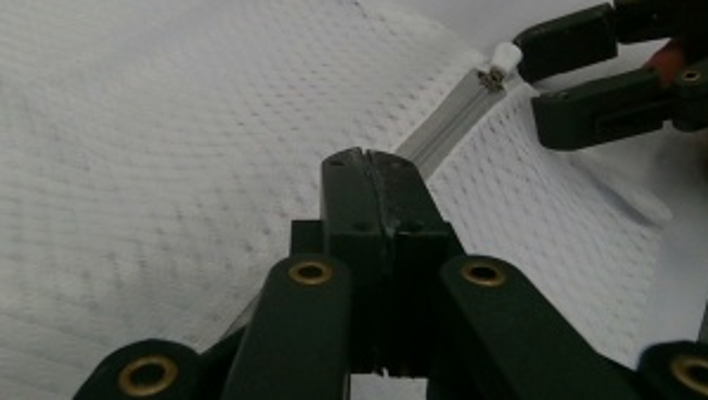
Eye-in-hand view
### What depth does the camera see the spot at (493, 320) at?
~6.5 cm

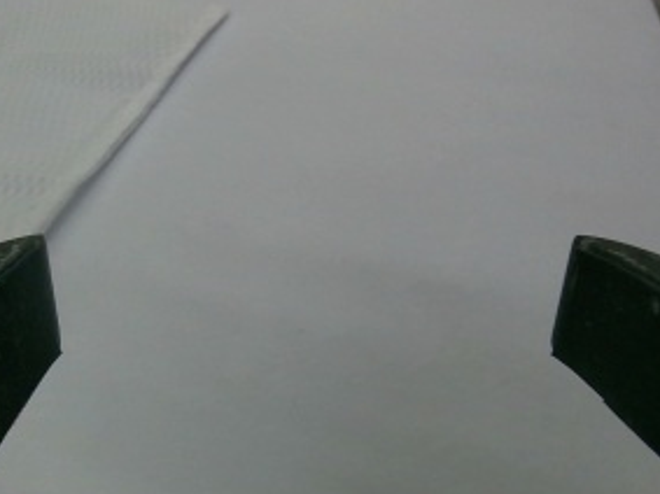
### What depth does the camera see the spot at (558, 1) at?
~32.7 cm

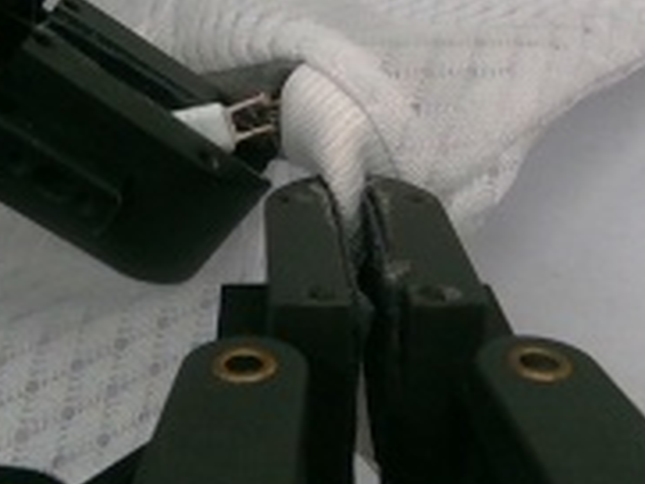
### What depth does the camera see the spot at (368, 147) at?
~12.5 cm

